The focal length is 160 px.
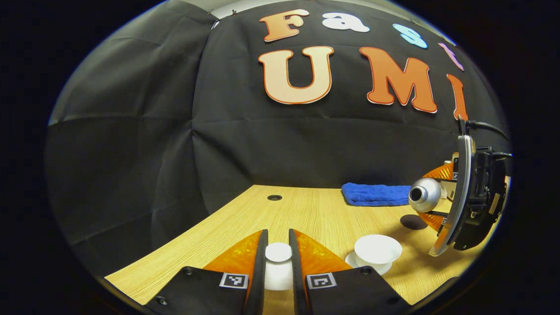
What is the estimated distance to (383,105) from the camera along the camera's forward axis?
19.55 inches

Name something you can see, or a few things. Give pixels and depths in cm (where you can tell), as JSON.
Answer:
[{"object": "white teacup lid", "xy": [278, 253], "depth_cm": 9.6}, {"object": "folded blue cloth", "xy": [374, 193], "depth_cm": 50.1}, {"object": "wooden table", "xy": [314, 216], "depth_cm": 42.7}, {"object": "dark round coaster", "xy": [412, 222]}, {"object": "bottle", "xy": [426, 194]}, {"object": "open white teacup", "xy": [377, 248], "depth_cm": 17.1}]

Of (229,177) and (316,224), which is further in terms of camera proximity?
(229,177)

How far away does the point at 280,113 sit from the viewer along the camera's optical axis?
0.626 meters

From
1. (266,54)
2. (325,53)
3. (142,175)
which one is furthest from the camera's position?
(266,54)

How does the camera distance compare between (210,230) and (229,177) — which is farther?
(229,177)

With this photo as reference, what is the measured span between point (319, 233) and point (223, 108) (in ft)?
2.156

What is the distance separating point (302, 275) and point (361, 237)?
208 mm

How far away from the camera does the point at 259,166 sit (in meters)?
0.706

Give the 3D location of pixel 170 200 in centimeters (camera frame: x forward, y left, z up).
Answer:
(46.9, 41.5, -18.2)

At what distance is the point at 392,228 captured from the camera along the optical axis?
0.974 feet

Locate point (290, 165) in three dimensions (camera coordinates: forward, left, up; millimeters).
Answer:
(677, -45, -40)

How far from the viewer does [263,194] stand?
24.29 inches

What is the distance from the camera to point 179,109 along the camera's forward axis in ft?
1.724

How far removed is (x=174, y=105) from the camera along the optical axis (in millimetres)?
498

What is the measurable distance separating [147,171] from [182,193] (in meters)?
0.200

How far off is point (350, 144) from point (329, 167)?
0.139 m

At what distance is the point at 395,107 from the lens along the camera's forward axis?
18.83 inches
